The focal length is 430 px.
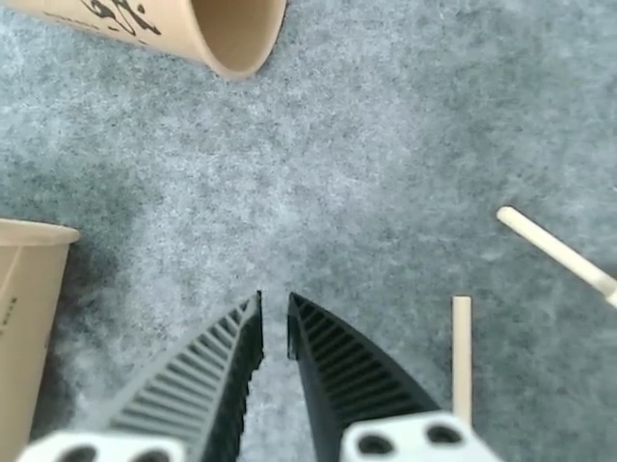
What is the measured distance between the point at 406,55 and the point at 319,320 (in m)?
0.104

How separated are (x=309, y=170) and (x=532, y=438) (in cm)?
11.5

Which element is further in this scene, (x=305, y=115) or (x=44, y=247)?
(x=305, y=115)

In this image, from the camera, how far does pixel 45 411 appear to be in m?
0.157

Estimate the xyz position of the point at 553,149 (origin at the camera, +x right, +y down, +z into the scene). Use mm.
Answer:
(84, -28, 150)

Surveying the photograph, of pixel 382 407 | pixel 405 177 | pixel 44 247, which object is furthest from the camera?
pixel 405 177

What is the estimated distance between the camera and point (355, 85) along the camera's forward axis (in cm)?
15.9

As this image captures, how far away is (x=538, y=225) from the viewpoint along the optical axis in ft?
0.483

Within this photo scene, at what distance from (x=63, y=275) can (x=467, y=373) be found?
138 mm

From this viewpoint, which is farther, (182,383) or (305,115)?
(305,115)

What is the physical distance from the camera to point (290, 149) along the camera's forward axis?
15.9 centimetres

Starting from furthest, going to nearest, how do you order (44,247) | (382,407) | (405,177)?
1. (405,177)
2. (44,247)
3. (382,407)

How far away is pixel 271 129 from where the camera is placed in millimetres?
160

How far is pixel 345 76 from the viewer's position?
16.0cm

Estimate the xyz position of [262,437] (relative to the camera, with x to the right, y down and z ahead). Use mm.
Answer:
(-15, 70, 149)

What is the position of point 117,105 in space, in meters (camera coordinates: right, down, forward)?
(-0.073, -0.049, 0.168)

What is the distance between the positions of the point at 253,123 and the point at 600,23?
128mm

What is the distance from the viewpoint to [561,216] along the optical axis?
147 millimetres

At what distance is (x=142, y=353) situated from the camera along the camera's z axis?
156mm

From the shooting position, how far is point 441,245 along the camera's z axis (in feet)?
0.492

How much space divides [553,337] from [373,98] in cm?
10.2

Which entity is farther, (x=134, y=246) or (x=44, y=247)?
(x=134, y=246)
